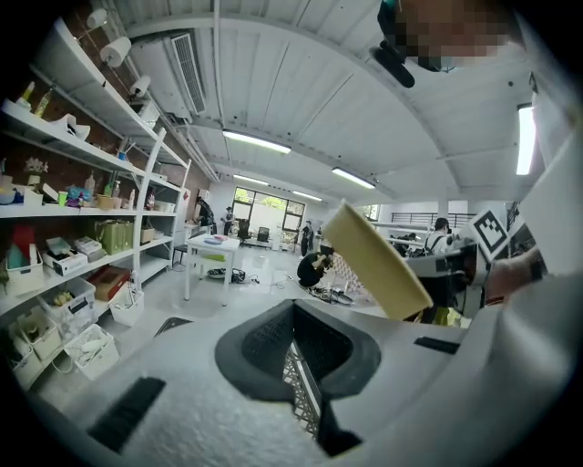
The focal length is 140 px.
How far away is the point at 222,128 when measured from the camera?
5.737ft

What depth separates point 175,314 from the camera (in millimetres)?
1114

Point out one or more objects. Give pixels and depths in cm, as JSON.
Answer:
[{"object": "container", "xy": [375, 259], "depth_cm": 10.9}, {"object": "white table", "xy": [214, 243], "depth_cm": 156.3}]

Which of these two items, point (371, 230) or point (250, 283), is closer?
point (371, 230)

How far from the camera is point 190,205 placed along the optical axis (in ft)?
12.435

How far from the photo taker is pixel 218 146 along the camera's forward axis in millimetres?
3084

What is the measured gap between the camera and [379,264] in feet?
0.350

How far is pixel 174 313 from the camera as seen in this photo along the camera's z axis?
44.09 inches

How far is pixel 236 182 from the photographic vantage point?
4803mm

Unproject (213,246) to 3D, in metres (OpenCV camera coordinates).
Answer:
(-0.926, 0.161, 1.491)

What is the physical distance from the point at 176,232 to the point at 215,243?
52.04 inches

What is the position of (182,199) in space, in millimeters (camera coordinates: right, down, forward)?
(-2026, -625, 2118)

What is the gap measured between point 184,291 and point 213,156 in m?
4.013

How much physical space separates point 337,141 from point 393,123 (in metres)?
1.050

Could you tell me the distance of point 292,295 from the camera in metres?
2.351

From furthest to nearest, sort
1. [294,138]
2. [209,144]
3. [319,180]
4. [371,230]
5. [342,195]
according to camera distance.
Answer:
[342,195], [319,180], [209,144], [294,138], [371,230]

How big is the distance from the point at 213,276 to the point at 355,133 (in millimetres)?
3472

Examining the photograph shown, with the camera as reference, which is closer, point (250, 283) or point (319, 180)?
point (250, 283)
